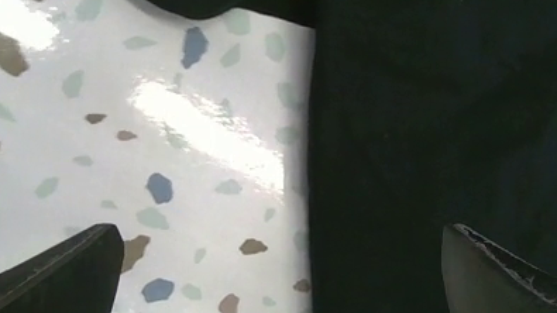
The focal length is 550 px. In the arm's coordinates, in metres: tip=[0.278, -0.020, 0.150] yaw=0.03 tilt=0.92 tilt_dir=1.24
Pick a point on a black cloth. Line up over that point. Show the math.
Black cloth: at (499, 16)
Where the gripper would land: (171, 190)
Offset right in the picture ≈ 0.213 m
Offset up in the picture ≈ 0.109 m
Picture right, in the arm's axes = (cos(yaw), sin(yaw)) = (cos(0.03), sin(0.03)) = (1.000, 0.030)
Picture up, in the arm's axes = (-sin(yaw), cos(yaw)) = (-0.030, 1.000)
Move = offset right · picture right + offset up · picture up = 0.213 · (1.000, 0.030) + 0.109 · (-0.030, 1.000) = (0.210, 0.115) m
Target = tip + move = (0.278, -0.020) + (0.210, 0.115) = (0.488, 0.095) m
Distance to move = √(0.210² + 0.115²) = 0.239 m
Lined up before the move (within 0.02 m)? 0.239 ≥ 0.02, so no
